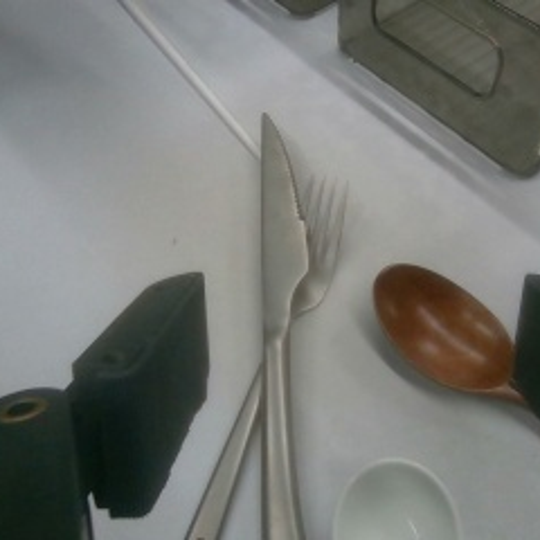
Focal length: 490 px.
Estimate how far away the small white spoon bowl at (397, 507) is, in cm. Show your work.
Actual span ≈ 3.6 cm
Edge pixels: (340, 499), (451, 499)
Span in the image = 451 − 340 = 111 px
Distance from the camera = focal length × actual span ÷ span in the image = 490 × 3.6 ÷ 111 = 15.9 cm
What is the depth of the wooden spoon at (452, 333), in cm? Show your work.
Actual span ≈ 3.9 cm
Edge pixels: (419, 372), (479, 302)
Span in the image = √((479 − 419)² + (372 − 302)²) = 92 px
Distance from the camera = focal length × actual span ÷ span in the image = 490 × 3.9 ÷ 92 = 20.8 cm
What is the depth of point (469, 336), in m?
0.19
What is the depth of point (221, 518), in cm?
17.6
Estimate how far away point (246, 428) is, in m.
0.19
